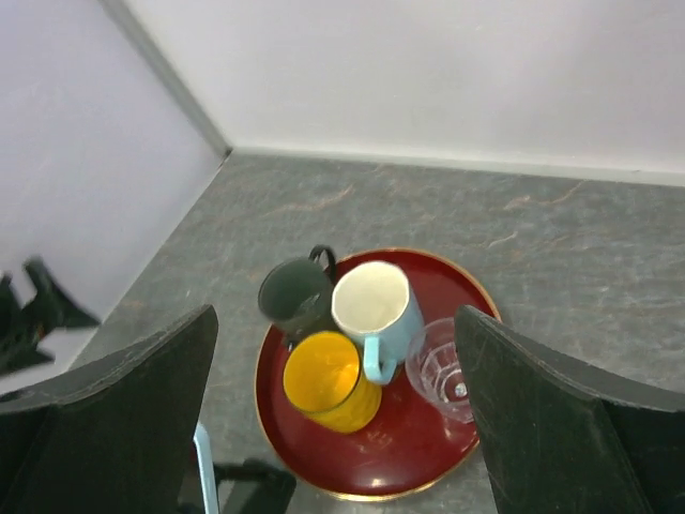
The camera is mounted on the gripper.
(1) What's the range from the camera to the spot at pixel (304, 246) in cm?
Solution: 66.3cm
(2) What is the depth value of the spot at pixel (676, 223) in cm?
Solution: 46.8cm
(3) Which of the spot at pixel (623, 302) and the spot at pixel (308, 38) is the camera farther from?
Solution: the spot at pixel (308, 38)
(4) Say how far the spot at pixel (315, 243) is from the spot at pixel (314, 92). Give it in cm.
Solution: 25.8cm
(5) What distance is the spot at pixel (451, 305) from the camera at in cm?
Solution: 50.7cm
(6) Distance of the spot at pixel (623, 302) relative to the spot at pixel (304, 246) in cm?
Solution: 42.6cm
